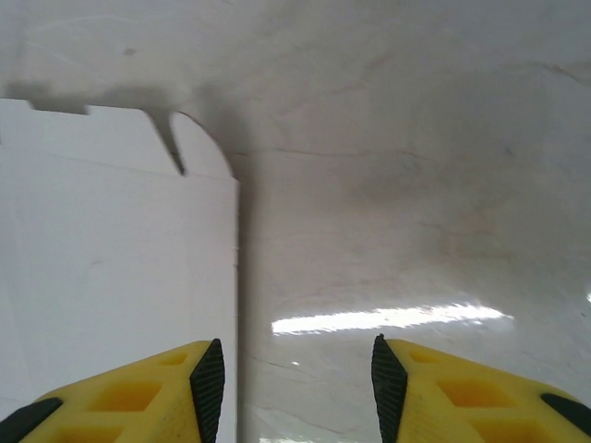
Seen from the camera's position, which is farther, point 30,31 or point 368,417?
point 30,31

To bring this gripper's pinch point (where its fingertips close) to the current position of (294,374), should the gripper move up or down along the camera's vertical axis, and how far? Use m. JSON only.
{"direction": "down", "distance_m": 0.029}

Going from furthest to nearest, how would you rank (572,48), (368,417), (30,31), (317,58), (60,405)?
(30,31)
(368,417)
(317,58)
(572,48)
(60,405)

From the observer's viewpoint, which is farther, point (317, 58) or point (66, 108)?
point (66, 108)

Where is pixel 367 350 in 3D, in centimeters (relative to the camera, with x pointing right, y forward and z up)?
(2.8, 13.4, -4.7)

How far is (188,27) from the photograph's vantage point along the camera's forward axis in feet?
0.42

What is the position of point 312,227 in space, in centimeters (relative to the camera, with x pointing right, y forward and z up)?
(0.8, 13.0, -0.2)

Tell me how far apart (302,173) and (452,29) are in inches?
2.36

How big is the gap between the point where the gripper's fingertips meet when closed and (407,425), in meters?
0.03

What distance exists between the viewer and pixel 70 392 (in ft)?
0.21

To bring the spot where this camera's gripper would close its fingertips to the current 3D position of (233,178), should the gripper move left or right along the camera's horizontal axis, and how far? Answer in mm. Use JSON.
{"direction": "left", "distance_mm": 24}

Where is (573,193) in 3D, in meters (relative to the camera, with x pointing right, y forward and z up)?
(0.074, 0.094, 0.008)

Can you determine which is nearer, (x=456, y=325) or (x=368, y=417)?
(x=456, y=325)

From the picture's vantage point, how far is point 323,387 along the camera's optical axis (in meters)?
0.15

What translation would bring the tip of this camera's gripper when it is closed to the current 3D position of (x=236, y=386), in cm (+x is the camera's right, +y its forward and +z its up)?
(-2.7, 7.7, -4.2)

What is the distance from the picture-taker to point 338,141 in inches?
4.62

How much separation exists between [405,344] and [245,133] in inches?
3.48

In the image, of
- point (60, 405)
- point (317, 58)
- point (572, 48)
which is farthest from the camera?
point (317, 58)

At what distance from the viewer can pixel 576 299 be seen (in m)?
0.10

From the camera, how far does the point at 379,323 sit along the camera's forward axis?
0.13 meters

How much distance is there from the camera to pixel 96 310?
202 millimetres

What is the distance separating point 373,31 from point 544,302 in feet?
0.30

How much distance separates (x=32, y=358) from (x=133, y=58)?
8.96 inches

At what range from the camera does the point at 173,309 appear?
0.17m

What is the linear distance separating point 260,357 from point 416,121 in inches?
4.50

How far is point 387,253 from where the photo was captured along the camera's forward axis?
12.0 cm
